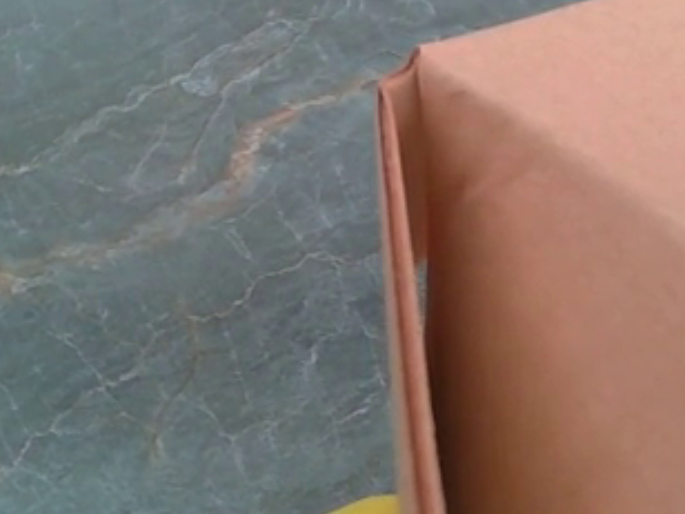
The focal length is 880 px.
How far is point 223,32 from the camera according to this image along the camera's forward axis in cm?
27.7

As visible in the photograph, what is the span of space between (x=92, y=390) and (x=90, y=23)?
0.369 ft

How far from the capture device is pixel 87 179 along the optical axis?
25.2 cm

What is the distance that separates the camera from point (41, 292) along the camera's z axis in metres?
0.239

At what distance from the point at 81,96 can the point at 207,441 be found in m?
0.107

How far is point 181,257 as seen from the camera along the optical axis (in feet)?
0.814

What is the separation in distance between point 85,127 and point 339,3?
9.1 centimetres

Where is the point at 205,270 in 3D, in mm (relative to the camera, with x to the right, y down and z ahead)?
(-37, 3, 248)

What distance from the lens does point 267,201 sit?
258 millimetres

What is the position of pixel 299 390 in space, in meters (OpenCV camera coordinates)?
(-0.011, 0.036, 0.239)

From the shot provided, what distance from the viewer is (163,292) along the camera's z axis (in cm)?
24.4

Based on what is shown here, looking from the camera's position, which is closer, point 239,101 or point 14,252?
point 14,252

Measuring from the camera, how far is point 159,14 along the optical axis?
0.276 m

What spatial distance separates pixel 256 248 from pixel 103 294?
0.140 feet

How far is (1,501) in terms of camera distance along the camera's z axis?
219mm

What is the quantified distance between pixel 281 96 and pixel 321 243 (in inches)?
1.96

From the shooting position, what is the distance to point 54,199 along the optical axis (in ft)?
0.817

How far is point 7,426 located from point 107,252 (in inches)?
1.98

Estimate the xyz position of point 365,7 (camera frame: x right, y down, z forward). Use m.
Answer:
(0.008, -0.083, 0.290)
